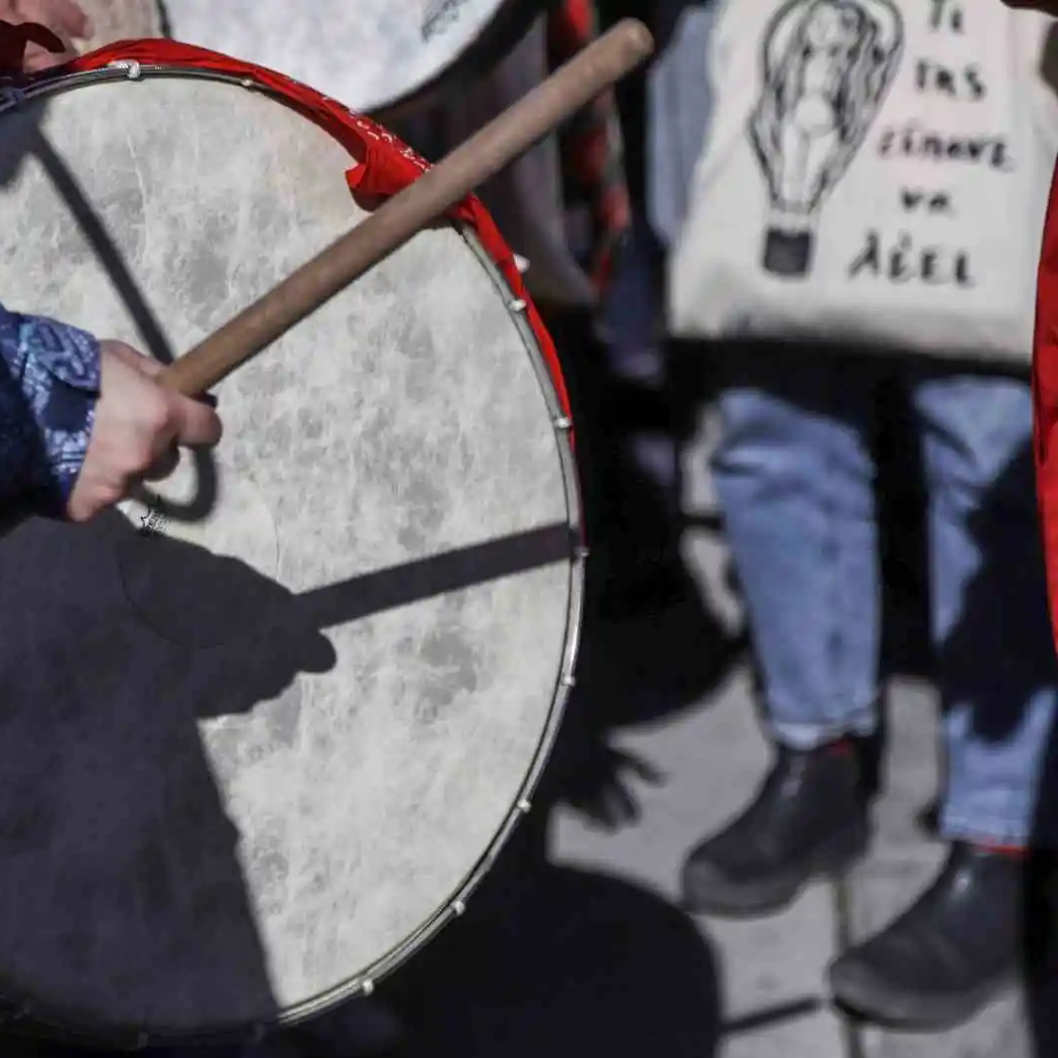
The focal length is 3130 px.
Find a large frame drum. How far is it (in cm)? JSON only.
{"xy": [224, 604], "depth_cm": 169.5}
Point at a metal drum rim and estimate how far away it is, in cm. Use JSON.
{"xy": [570, 650], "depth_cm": 178.5}
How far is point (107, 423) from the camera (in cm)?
148.0
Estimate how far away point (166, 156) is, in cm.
166.2
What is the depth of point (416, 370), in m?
1.75
